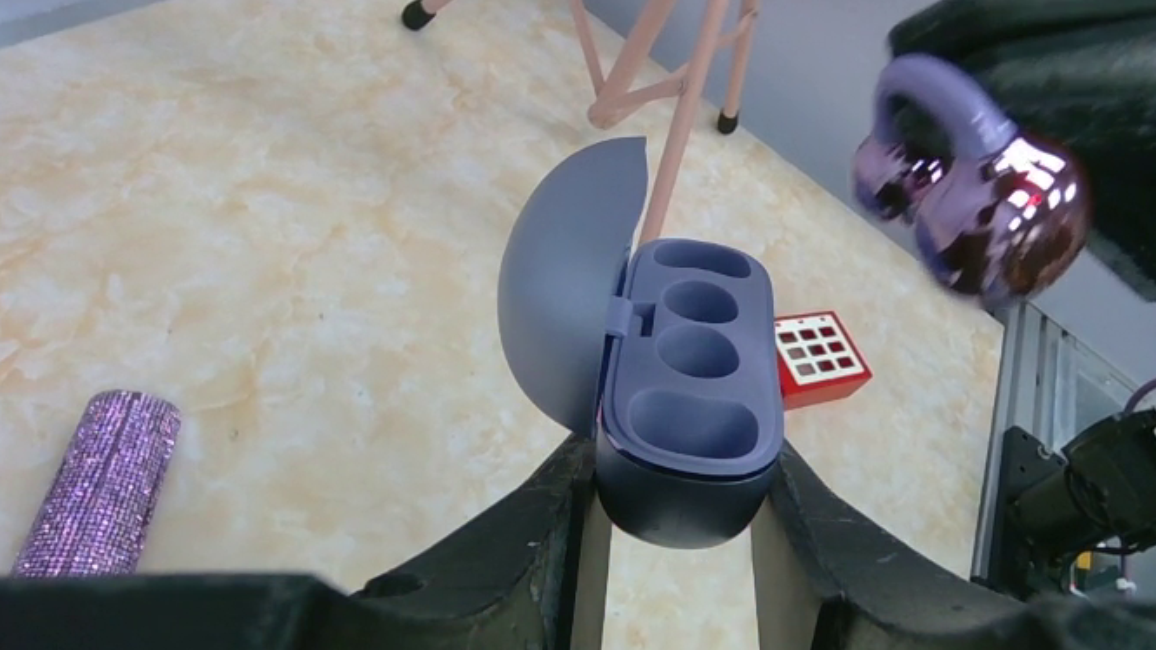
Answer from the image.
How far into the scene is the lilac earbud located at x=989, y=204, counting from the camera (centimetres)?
7.2
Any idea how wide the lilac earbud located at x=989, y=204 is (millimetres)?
15
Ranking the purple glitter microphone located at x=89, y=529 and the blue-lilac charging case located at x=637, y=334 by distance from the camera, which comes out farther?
purple glitter microphone
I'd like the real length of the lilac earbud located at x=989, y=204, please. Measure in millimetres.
26
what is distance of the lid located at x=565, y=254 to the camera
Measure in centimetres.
10.9
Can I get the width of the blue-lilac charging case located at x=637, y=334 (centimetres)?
5.8
